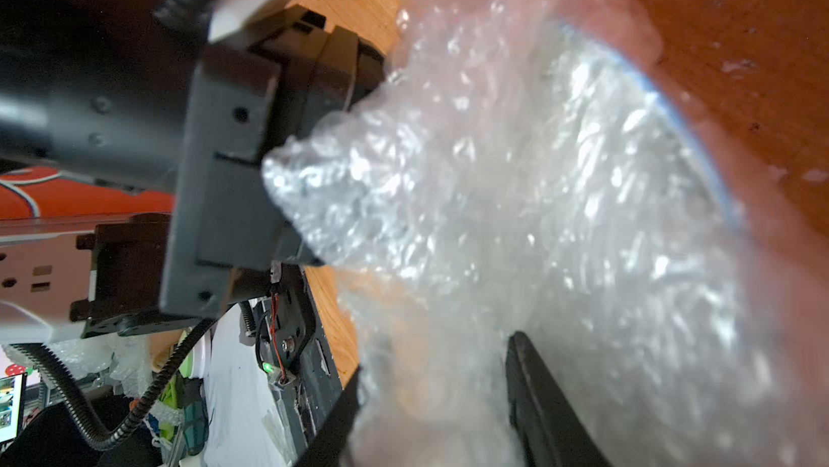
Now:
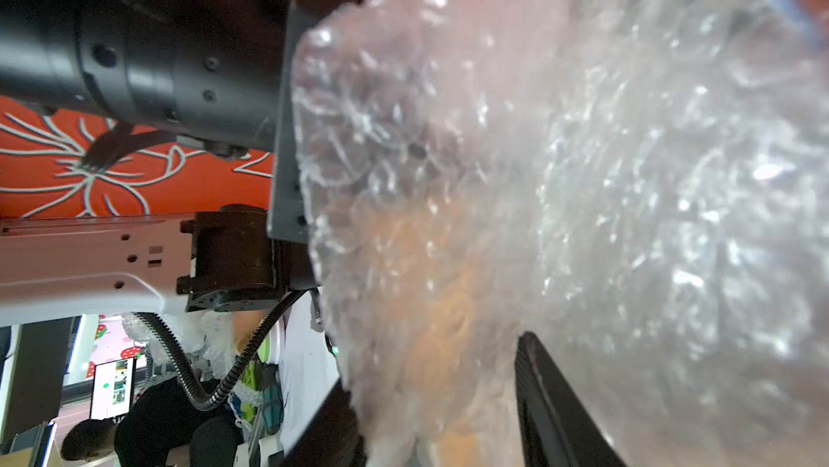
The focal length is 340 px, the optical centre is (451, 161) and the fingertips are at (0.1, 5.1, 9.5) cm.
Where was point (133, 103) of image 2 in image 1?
out of view
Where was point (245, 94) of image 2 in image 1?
[145, 140]
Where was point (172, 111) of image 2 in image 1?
[45, 151]
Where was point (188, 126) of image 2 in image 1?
[69, 166]
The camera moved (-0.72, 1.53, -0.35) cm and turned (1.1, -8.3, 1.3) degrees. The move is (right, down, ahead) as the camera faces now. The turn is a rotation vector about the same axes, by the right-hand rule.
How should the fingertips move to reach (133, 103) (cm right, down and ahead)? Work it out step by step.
Same point in image 1: out of view, so can't triangulate
Depth ~ 9.9 cm
Right of the camera = (x - centre x) * depth / focal length = (133 - 451) * 9.9 / 340 = -9.3 cm
Down from the camera = (y - centre y) * depth / focal length = (103 - 161) * 9.9 / 340 = -1.7 cm
Offset = (right, down, depth) - fingertips = (-9.3, -1.7, 9.9) - (0.1, 5.1, 9.5) = (-9.4, -6.8, 0.4) cm
Between the fingers? no
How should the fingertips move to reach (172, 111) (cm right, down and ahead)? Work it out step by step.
Same point in image 1: (45, 151)
Lens distortion: small
With the camera's turn undone = (45, 151) rotated by (-1.1, 8.3, -1.3) degrees = (147, 166)
Shift in y = 166 - 111 = 55 px
Pixels from centre = 166 - 161 = 5 px
Depth = (focal length * move down - pixels from centre * move ahead) / shift = (340 * 1.53 - 5 * (-0.35)) / 55 = (520.2 - (-1.75)) / 55 = 521.95 / 55 = 9.5 cm
Right of the camera = (x - centre x) * depth / focal length = (172 - 451) * 9.5 / 340 = -7.8 cm
Down from the camera = (y - centre y) * depth / focal length = (111 - 161) * 9.5 / 340 = -1.4 cm
Offset = (right, down, depth) - fingertips = (-7.8, -1.4, 9.5) - (0.1, 5.1, 9.5) = (-7.9, -6.5, 0.0) cm
Between the fingers? no
